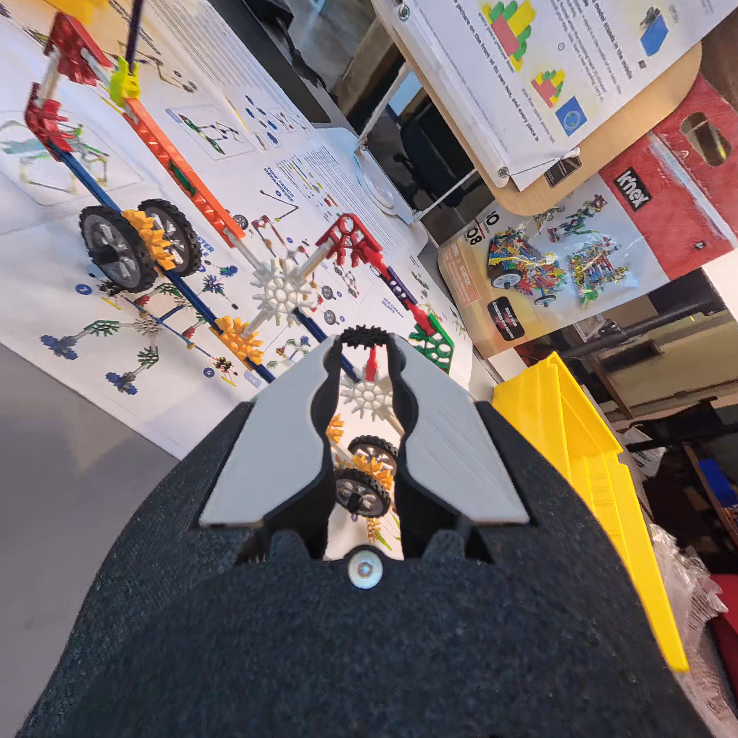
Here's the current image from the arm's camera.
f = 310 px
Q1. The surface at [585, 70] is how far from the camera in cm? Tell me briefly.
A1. Approximately 33.8 cm.

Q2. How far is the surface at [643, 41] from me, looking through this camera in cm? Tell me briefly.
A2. 32.8 cm from the camera.

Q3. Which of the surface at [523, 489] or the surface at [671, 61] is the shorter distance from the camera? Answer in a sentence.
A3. The surface at [523, 489] is closer.

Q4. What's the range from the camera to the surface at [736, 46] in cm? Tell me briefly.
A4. Somewhere near 41.3 cm.

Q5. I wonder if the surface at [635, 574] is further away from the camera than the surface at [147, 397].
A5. Yep

